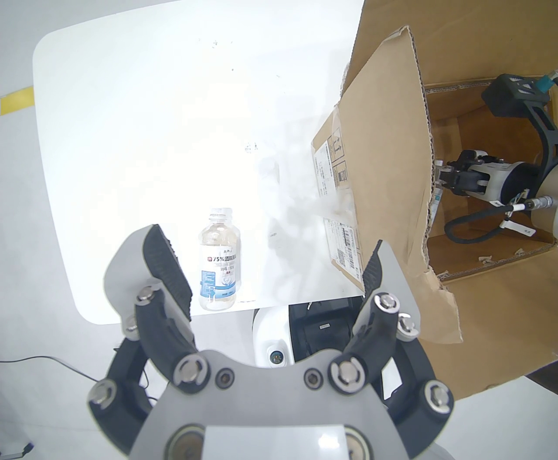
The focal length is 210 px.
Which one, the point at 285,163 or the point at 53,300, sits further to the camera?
the point at 53,300

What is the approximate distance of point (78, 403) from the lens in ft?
3.50

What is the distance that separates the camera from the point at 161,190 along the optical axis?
1.269 feet

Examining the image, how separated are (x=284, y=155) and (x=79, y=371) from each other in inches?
60.79

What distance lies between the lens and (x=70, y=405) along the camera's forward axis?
1.06 metres

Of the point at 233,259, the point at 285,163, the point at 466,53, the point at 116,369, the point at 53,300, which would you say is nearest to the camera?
the point at 116,369

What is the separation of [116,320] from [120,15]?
594 mm

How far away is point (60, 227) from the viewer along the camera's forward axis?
1.267 feet

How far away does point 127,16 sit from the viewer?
1.121 ft

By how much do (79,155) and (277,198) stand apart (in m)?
0.38

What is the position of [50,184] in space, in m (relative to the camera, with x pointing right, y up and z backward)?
(-0.427, 0.093, -0.374)

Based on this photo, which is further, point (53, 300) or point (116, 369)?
point (53, 300)

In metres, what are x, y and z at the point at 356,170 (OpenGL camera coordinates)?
(0.088, 0.064, -0.213)

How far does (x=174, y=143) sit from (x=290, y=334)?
2.196 ft

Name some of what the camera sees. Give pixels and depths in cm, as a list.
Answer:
- blue-white label (219, 262): 31.6 cm

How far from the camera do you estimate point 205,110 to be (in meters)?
0.37

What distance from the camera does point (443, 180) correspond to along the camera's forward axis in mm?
292

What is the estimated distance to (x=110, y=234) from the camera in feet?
1.29
